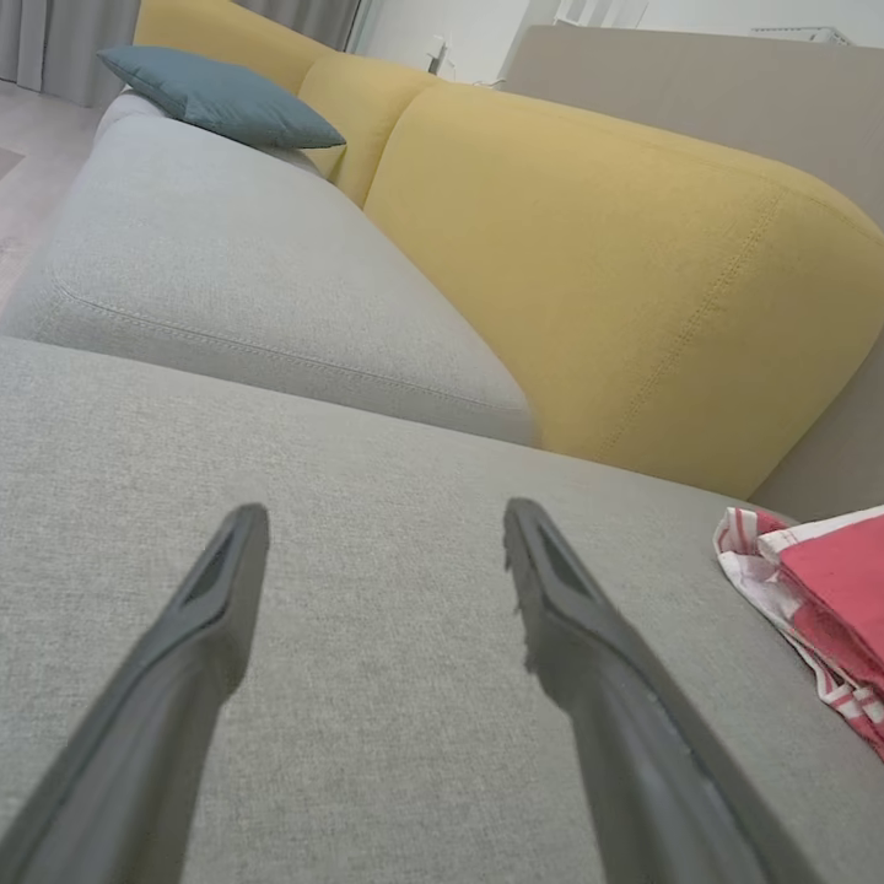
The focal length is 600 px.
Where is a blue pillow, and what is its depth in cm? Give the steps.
Pixel: (222, 100)
Opposite edges: (98, 53), (345, 143)
Apparent span = sqrt((345 - 98)^2 + (143 - 53)^2) = 263 px
Physical span: about 67.0 cm
Distance from the camera = focal length * physical span / apparent span = 600 * 67.0 / 263 = 152.9 cm
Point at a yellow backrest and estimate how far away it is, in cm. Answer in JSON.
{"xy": [639, 269], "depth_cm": 67.7}
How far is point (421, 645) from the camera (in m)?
0.241
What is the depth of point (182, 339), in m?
0.528
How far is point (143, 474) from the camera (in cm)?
26.5
